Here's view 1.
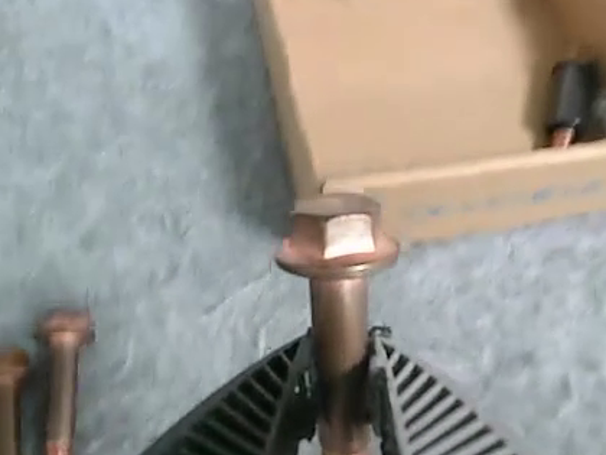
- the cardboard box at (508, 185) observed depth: 24.3 cm
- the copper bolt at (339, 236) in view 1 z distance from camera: 11.6 cm
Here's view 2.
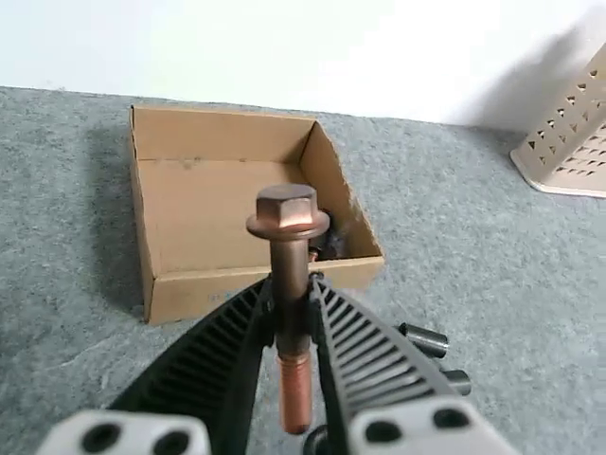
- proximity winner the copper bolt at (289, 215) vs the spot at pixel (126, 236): the copper bolt at (289, 215)
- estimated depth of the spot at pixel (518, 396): 31.8 cm
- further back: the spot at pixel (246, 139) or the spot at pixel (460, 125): the spot at pixel (460, 125)
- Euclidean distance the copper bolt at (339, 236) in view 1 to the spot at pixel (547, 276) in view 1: 18.2 cm
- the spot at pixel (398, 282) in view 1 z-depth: 26.6 cm
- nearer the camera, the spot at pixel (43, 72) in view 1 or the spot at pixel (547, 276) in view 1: the spot at pixel (547, 276) in view 1
